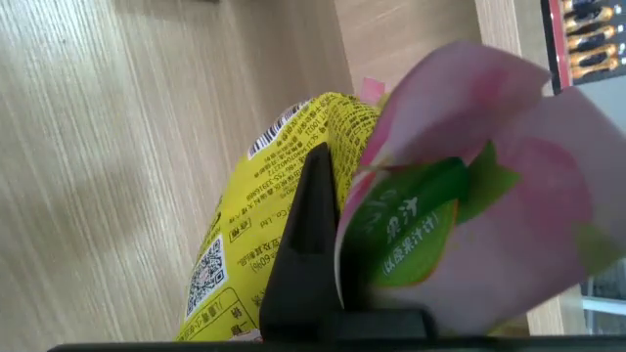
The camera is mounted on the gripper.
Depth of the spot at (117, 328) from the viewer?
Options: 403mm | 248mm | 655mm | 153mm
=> 248mm
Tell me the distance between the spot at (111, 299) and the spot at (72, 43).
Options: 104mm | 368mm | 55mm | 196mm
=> 196mm
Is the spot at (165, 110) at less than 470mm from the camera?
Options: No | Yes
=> Yes
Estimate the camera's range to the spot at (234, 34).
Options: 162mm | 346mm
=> 346mm
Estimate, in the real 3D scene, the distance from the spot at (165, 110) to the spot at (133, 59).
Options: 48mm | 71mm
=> 48mm
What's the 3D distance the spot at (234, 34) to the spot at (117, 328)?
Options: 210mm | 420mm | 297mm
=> 297mm
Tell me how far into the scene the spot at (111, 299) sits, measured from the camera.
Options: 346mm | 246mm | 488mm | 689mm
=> 246mm
